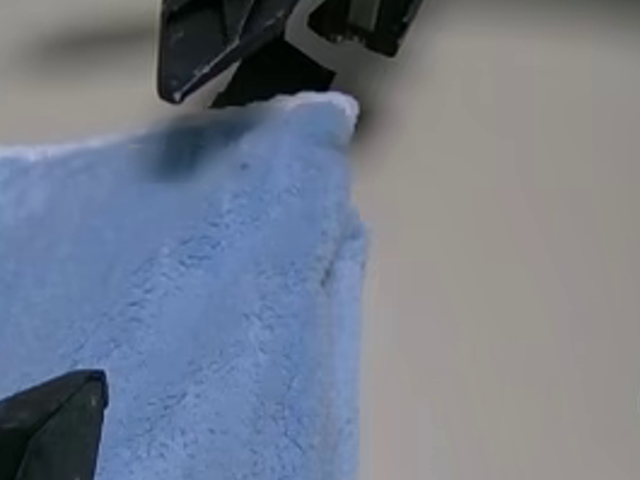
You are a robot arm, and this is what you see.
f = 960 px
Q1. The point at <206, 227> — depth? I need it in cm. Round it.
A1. 24 centimeters

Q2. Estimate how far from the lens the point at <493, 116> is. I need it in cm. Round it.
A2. 29 centimeters

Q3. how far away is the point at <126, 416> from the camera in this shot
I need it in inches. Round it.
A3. 8 inches

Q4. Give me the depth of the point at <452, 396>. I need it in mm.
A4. 207 millimeters

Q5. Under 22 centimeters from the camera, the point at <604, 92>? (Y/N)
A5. N

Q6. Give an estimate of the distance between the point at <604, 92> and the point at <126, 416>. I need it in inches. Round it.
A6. 7 inches

